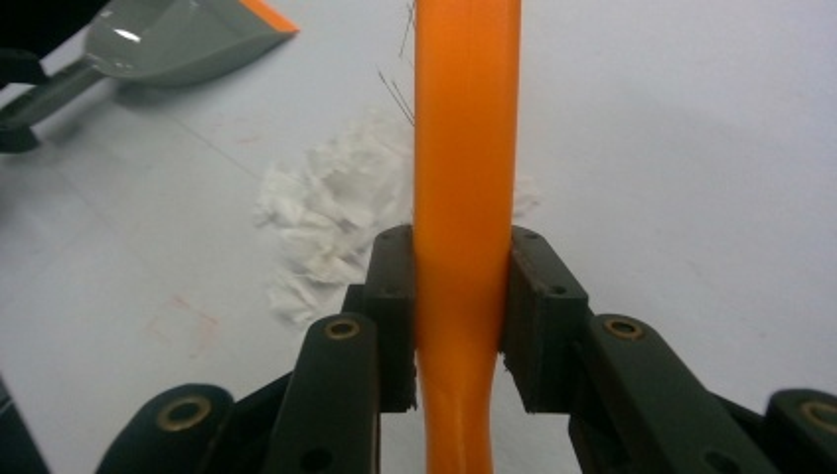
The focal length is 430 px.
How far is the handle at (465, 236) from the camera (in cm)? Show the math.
Physical size ≈ 2.0 cm
Opposite edges: (413, 236), (510, 237)
Size in the image = sqrt((510 - 413)^2 + (237 - 236)^2) = 97 px
Depth = focal length * physical size / size in the image = 430 * 2.0 / 97 = 8.9 cm
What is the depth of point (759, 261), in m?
0.202
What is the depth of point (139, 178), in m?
0.328
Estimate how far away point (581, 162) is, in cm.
24.6
